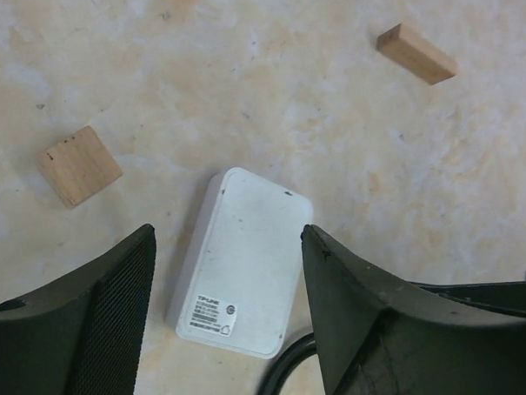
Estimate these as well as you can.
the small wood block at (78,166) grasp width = 3.0 cm
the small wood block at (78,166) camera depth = 18.2 cm
